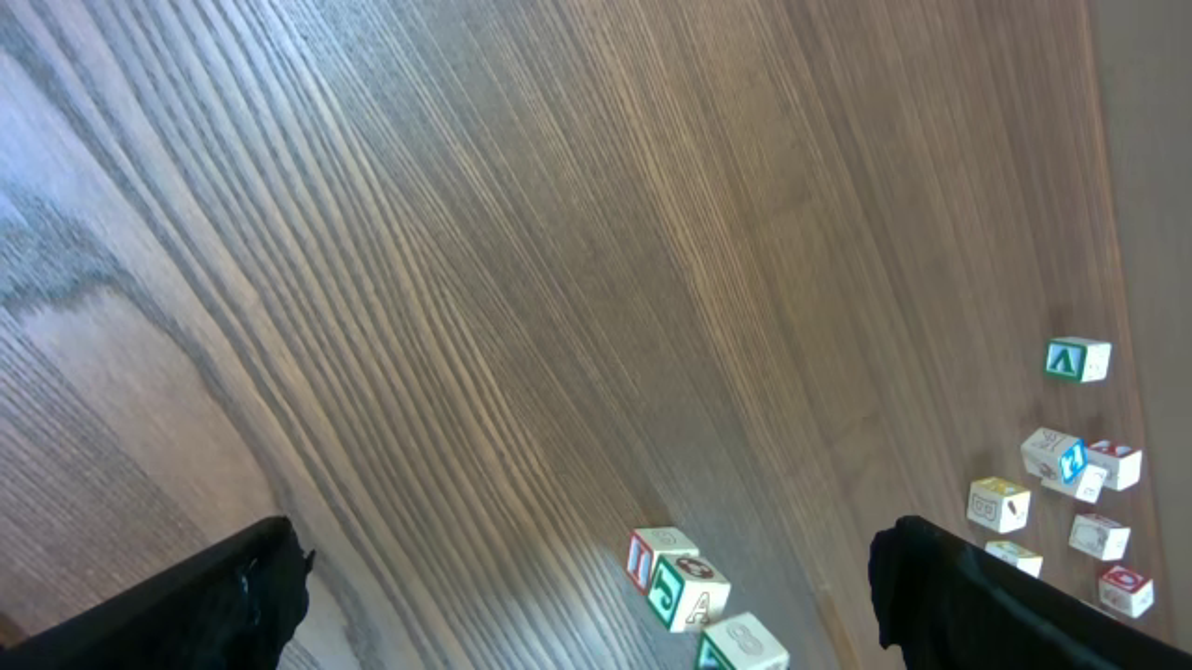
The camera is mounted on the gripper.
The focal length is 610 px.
Prompt: Determine whether the pale wooden letter cube at (690, 587) is narrower than 2.4 cm.
Response: No.

Prompt: How far off is the pale wooden letter cube at (690, 587) from whoever took this picture? Measure in cm.
Response: About 31.1 cm.

